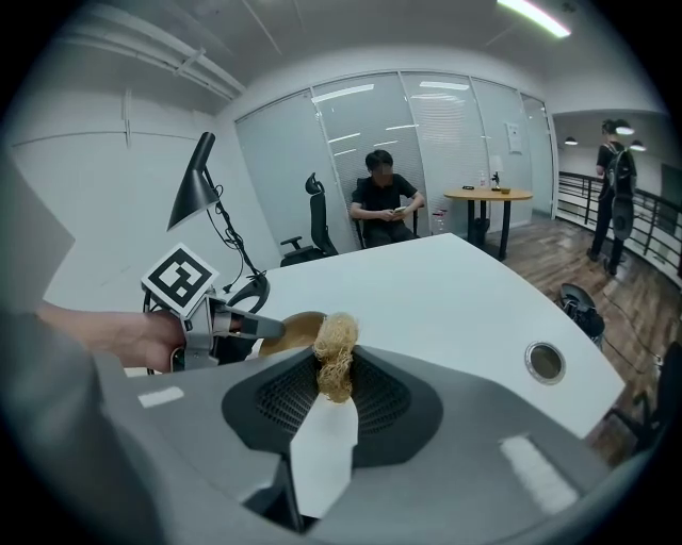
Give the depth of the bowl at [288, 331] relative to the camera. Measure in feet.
About 0.8 ft from the camera.

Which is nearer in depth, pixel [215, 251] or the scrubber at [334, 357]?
The scrubber at [334, 357], it seems.

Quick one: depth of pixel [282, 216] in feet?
I'd estimate 6.7 ft.

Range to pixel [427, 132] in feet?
About 4.6 ft.

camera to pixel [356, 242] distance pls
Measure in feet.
It's roughly 6.9 ft from the lens.

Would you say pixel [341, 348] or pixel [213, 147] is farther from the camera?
It would be pixel [213, 147].

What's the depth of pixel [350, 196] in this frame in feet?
Depth: 6.1 ft.

